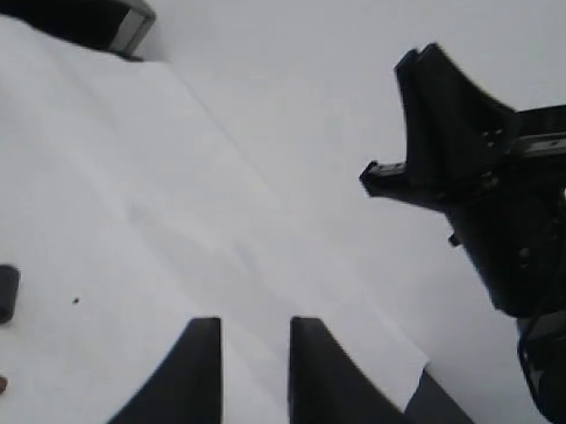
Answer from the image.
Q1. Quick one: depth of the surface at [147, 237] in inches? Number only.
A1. 19.9

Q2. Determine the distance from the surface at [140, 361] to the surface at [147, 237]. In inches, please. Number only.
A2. 5.7

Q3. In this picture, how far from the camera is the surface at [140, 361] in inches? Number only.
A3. 15.1

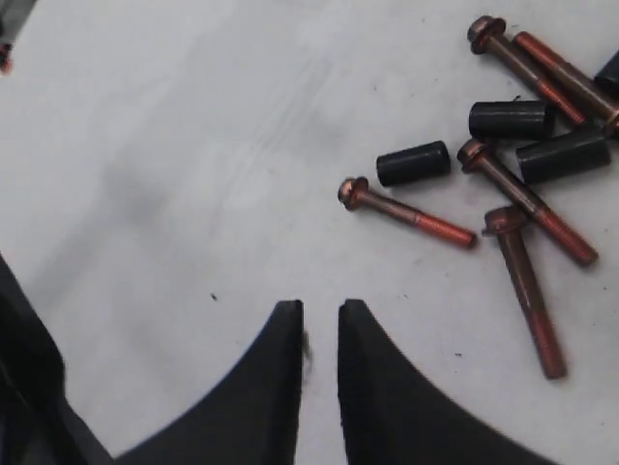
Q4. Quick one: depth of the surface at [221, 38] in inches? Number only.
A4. 15.4

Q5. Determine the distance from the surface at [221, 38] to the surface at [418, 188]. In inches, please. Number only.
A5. 8.9

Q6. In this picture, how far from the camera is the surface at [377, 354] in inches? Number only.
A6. 3.8

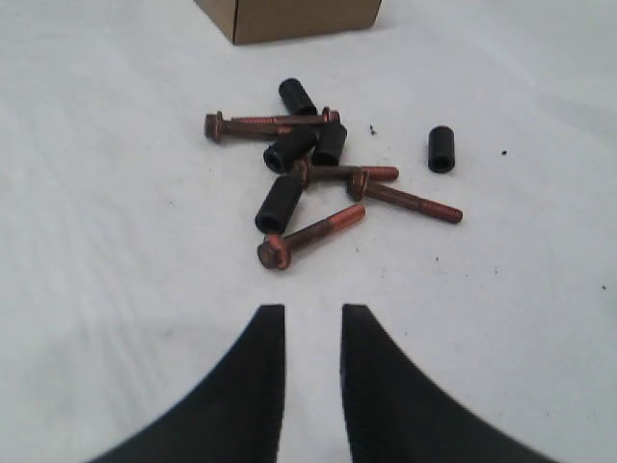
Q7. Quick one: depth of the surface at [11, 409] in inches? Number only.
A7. 7.0

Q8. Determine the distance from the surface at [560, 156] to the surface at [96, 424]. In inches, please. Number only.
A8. 14.0

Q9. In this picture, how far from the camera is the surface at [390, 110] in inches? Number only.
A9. 14.5

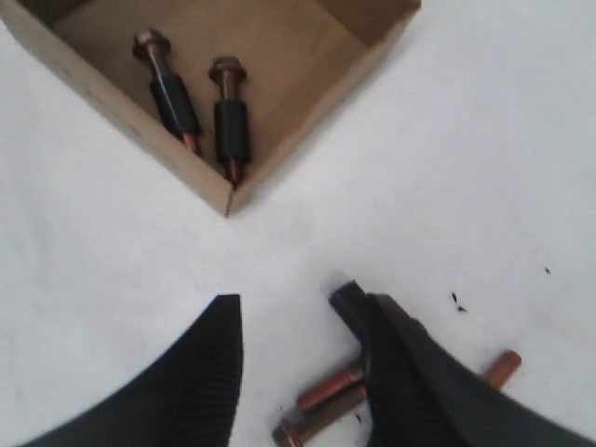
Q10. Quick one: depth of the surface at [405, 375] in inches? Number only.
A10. 3.2

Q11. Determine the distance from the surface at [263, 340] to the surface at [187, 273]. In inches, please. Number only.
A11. 2.0

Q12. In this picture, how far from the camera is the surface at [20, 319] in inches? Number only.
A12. 8.3

